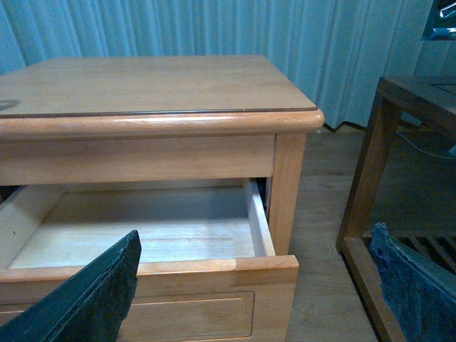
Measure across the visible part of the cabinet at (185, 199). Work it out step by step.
Actual size ≈ 40.1 cm
Opposite edges: (7, 199), (295, 199)
Apparent size = 295 - 7 = 288 px
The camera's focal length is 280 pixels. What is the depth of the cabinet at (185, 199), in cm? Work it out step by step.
Distance from the camera = focal length × actual size / apparent size = 280 × 40.1 / 288 = 39.0 cm
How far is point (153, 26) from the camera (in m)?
1.227
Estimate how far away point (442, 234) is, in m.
0.781
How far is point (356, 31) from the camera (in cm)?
137.8
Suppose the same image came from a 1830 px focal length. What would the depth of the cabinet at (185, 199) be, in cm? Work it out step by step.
Distance from the camera = focal length × actual size / apparent size = 1830 × 40.1 / 288 = 254.8 cm
